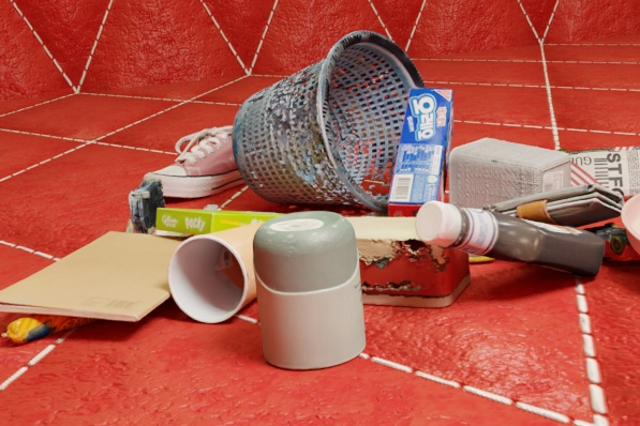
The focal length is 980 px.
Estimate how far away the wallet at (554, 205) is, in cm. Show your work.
Edges: (486, 209), (621, 193)
Real span: about 13.4 cm
Span in pixels = sqrt((621 - 486)^2 + (209 - 193)^2) = 136 px
Depth = focal length * real span / span in pixels = 980 * 13.4 / 136 = 96.6 cm
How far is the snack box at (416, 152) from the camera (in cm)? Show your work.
Edges: (430, 88), (413, 215)
Real span: about 14.8 cm
Span in pixels = sqrt((430 - 413)^2 + (215 - 88)^2) = 128 px
Depth = focal length * real span / span in pixels = 980 * 14.8 / 128 = 113.3 cm
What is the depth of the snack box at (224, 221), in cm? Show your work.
Edges: (156, 211), (275, 216)
Real span: about 13.0 cm
Span in pixels = sqrt((275 - 156)^2 + (216 - 211)^2) = 119 px
Depth = focal length * real span / span in pixels = 980 * 13.0 / 119 = 107.1 cm
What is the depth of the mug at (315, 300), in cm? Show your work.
Edges: (300, 211), (314, 370)
Real span: about 12.7 cm
Span in pixels = sqrt((314 - 300)^2 + (370 - 211)^2) = 160 px
Depth = focal length * real span / span in pixels = 980 * 12.7 / 160 = 77.8 cm
